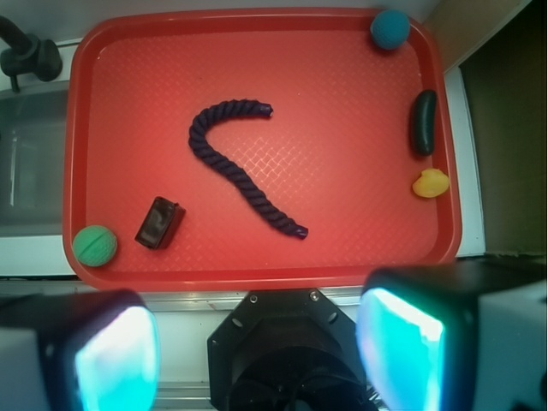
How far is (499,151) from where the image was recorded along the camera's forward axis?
27.3 centimetres

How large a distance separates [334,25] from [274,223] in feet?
0.752

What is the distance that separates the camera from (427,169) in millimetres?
287

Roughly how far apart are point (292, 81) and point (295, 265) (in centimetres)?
19.4

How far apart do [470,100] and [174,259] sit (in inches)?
14.53

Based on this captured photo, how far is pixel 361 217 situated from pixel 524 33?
22.7 centimetres

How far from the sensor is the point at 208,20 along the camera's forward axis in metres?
0.294

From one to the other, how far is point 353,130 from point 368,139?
0.062 feet

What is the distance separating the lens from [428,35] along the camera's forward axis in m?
0.294

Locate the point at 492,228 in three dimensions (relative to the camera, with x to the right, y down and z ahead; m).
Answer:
(0.252, 0.020, 0.289)

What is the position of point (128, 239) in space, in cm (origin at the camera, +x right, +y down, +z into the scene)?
(-13.2, 3.0, 28.0)

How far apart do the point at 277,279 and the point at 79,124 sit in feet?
0.847

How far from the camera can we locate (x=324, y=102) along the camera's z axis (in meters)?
0.298

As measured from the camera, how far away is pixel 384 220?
0.287m

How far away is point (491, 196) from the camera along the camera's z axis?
0.288 meters

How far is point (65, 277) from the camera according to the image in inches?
11.12

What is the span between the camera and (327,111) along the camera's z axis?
11.68 inches

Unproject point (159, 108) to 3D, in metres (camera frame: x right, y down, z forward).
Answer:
(-0.106, -0.107, 0.295)
